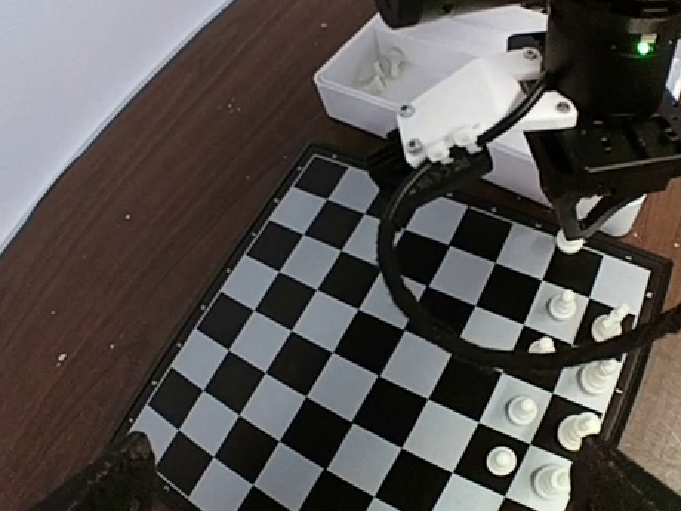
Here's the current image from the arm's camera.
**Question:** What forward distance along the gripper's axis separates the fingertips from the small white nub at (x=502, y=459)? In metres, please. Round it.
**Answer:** roughly 0.10m

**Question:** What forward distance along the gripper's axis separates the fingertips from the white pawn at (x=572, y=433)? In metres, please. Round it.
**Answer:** roughly 0.10m

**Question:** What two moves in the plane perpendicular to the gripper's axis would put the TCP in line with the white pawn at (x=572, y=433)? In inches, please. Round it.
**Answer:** right 4in and down 5in

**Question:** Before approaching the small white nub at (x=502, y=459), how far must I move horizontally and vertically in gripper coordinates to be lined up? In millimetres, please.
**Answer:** right 73mm and down 130mm

